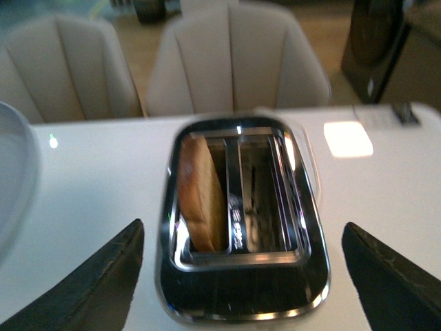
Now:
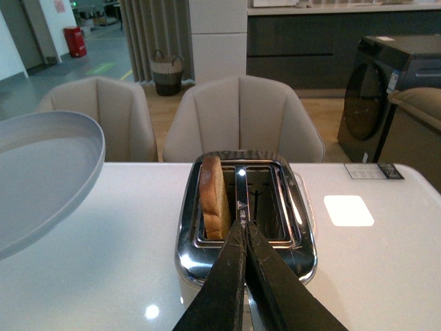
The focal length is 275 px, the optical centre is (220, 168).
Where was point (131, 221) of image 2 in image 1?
[116, 195]
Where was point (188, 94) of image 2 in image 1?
[169, 33]
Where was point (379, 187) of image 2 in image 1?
[393, 138]
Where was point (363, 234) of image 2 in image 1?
[374, 196]
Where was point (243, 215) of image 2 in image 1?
[237, 217]
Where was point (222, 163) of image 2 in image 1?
[210, 138]
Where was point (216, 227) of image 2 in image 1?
[203, 236]
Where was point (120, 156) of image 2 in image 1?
[101, 111]
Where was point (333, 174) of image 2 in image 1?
[341, 123]
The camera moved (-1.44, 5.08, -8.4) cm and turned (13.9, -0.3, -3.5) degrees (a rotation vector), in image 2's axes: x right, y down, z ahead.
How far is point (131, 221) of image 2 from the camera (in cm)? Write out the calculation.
In image 1: (116, 195)
Lens distortion: small
With the camera's turn undone = (116, 195) rotated by (-13.9, 0.3, 3.5) degrees = (109, 258)
Parallax in y = 258 - 221 = 37 px
Pixels from centre = 258 - 168 = 90 px
Depth = (focal length × move down - pixels from centre × move ahead) / parallax = (275 × 5.08 - 90 × (-8.4)) / 37 = (1397 - (-756)) / 37 = 2153 / 37 = 58.2 cm
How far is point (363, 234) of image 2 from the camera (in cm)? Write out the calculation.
In image 1: (374, 196)
Lens distortion: small
With the camera's turn undone = (374, 196) rotated by (-13.9, 0.3, 3.5) degrees = (381, 277)
Parallax in y = 277 - 234 = 43 px
Pixels from centre = 277 - 168 = 109 px
Depth = (focal length × move down - pixels from centre × move ahead) / parallax = (275 × 5.08 - 109 × (-8.4)) / 43 = (1397 - (-915.6)) / 43 = 2312.6 / 43 = 53.8 cm
